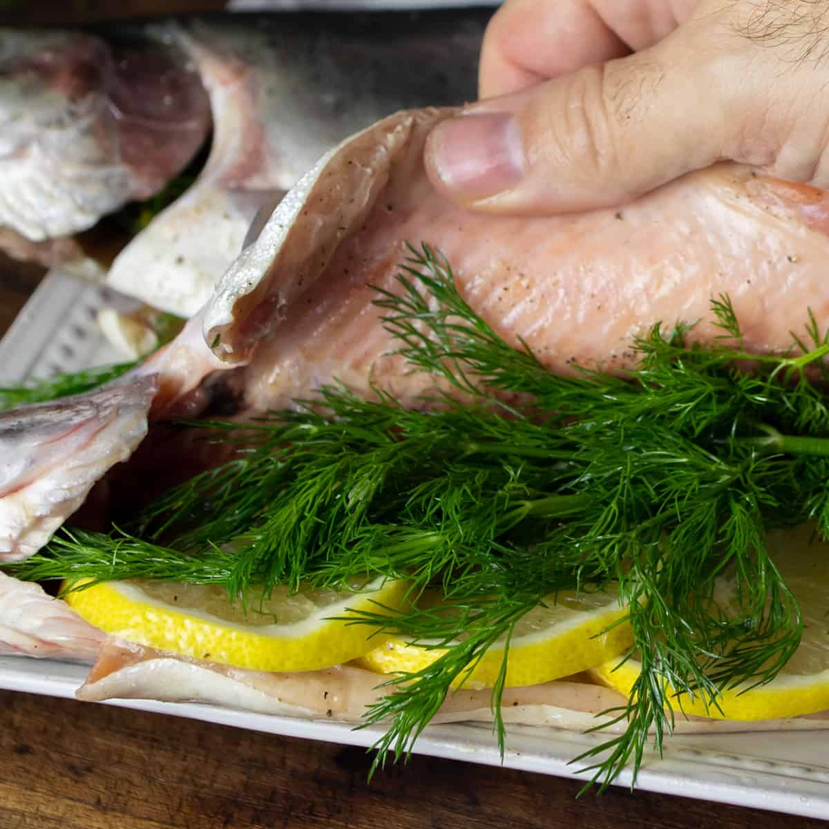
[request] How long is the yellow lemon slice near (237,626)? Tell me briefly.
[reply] around 5.4 cm
